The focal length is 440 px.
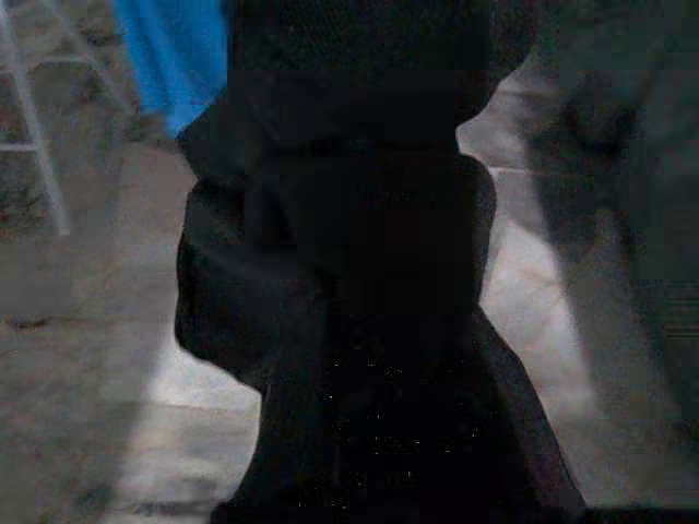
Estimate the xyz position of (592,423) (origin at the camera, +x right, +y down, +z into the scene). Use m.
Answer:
(0.395, 0.272, 0.710)

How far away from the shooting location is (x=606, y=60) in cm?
86.8

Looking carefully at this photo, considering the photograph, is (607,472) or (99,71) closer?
(607,472)

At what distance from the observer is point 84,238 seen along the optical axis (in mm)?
923

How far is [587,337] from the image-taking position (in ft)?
2.562

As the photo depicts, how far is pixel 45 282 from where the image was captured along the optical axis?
86.9cm

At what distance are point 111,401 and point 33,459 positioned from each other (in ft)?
0.424

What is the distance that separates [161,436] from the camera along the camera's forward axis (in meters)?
0.699

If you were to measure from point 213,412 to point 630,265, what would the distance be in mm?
791

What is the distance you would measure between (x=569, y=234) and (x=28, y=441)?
1026 mm

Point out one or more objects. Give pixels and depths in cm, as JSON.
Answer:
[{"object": "dark cloth", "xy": [351, 273], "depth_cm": 6.7}]

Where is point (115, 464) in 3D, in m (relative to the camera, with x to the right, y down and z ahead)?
(-0.359, 0.323, 0.677)

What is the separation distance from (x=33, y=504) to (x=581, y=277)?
0.980 metres

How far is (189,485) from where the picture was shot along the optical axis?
65.8 centimetres

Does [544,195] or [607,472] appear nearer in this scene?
[607,472]

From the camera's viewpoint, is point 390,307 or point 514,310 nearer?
point 390,307

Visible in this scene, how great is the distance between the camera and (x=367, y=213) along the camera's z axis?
66mm

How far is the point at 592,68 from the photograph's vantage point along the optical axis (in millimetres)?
912
